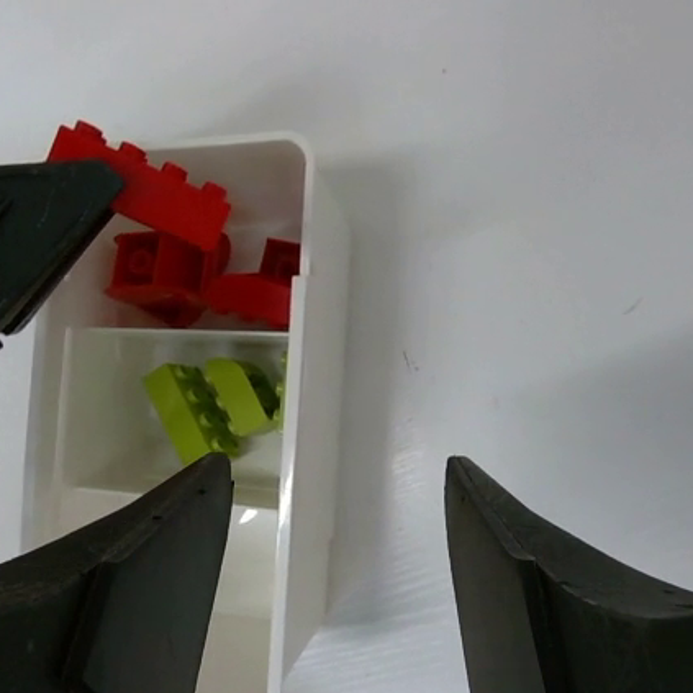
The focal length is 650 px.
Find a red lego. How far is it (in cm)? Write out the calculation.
Position in the image: (158, 197)
Edges: (125, 214), (148, 165)
Span in the image = √((148 − 125)² + (214 − 165)²) = 54 px
Actual span ≈ 1.9 cm
Depth = focal length × actual span / span in the image = 650 × 1.9 / 54 = 22.9 cm
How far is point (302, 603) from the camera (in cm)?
31.7
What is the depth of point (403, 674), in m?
0.359
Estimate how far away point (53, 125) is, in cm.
43.8
